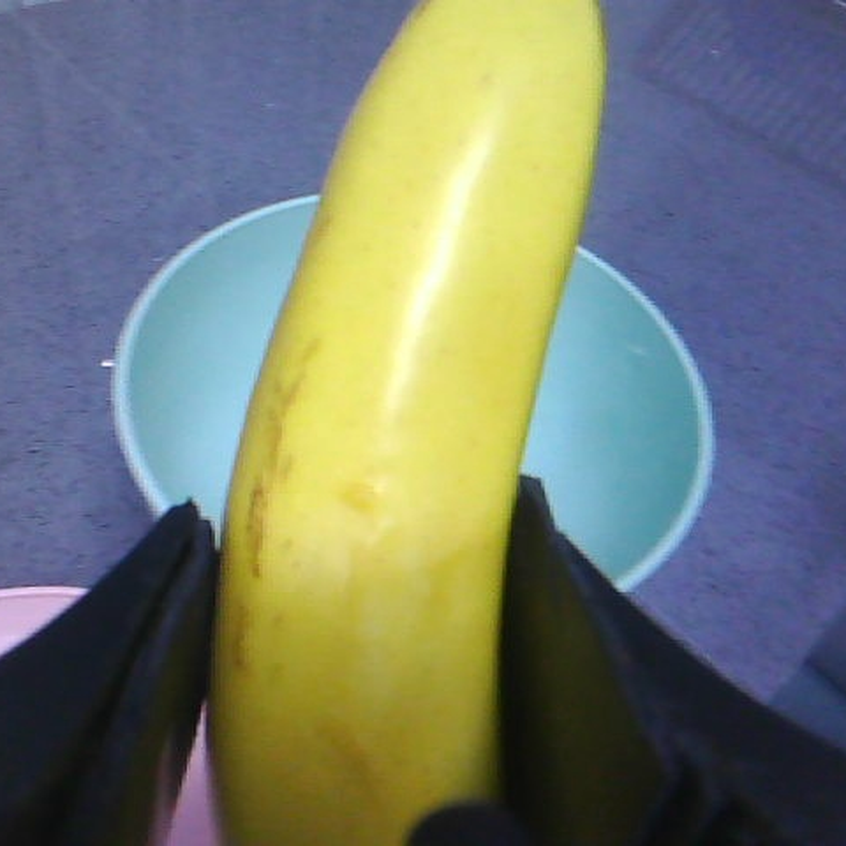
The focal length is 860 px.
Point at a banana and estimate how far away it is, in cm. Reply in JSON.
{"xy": [356, 697], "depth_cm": 9.8}
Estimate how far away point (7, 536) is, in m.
0.335
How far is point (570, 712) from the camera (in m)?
0.092
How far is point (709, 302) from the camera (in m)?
0.493
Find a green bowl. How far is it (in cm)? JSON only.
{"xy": [623, 439], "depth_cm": 32.5}
